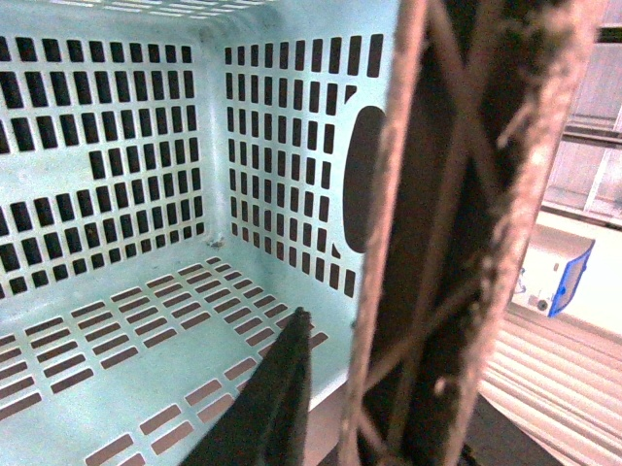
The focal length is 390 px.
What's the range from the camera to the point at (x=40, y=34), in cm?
Depth: 23.5 cm.
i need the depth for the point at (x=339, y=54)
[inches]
Close to 9.5 in.
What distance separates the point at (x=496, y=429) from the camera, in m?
0.066 m.
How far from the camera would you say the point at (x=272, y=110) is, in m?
Close to 0.291 m.
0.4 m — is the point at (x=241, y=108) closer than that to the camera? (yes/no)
yes
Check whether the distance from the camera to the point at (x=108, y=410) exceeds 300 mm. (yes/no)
no
